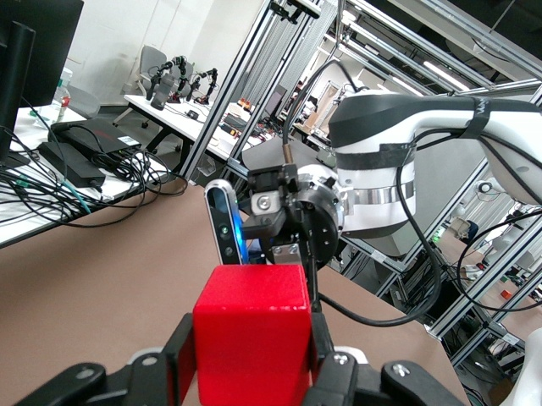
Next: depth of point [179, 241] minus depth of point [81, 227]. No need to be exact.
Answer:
Estimated 165 millimeters.
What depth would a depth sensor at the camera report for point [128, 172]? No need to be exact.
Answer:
Approximately 1107 millimeters.
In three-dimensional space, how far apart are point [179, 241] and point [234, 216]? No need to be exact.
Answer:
It's about 710 millimeters.
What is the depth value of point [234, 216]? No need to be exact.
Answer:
Its depth is about 280 millimeters.
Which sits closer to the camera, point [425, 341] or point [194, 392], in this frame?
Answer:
Point [194, 392], it seems.
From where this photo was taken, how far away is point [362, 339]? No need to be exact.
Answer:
Close to 1011 millimeters.
